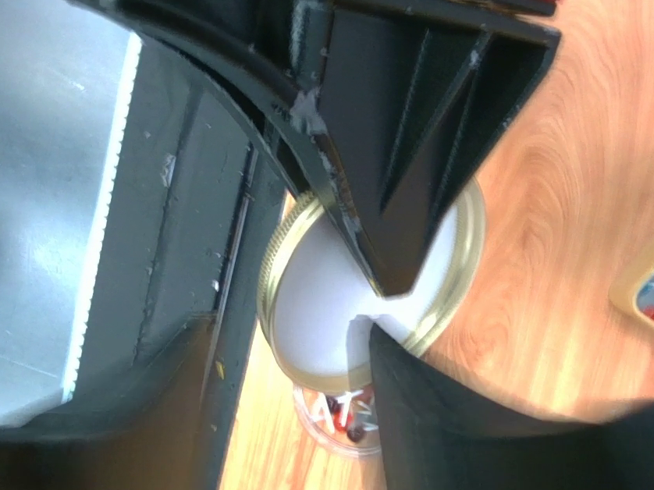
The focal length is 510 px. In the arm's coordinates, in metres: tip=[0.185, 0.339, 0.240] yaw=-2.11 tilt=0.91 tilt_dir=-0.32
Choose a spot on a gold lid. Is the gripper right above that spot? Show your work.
Gold lid: pixel (307, 212)
Going straight down, the gripper lands at: (283, 326)
Gap right in the picture: about 0.011 m
Gap up in the picture: about 0.032 m
Picture right, in the arm's axes = (cos(yaw), sin(yaw)) = (cos(-2.11), sin(-2.11)) = (-0.513, -0.858)
Picture up, in the arm's axes = (-sin(yaw), cos(yaw)) = (0.858, -0.513)
Move = gap right * picture right + gap up * picture up = 0.011 * (-0.513, -0.858) + 0.032 * (0.858, -0.513) = (0.022, -0.026) m
New position = tip + move = (0.185, 0.339) + (0.022, -0.026) = (0.207, 0.313) m
Distance to move = sqrt(0.022^2 + (-0.026)^2) = 0.034 m
Lined up (within 0.02 m)? 0.034 >= 0.02, so no
